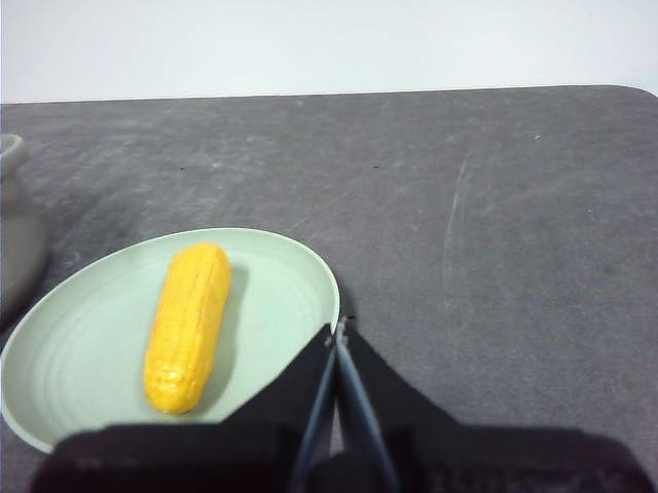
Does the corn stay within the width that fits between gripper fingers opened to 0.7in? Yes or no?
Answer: no
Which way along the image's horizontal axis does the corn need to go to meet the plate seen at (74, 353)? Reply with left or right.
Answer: left
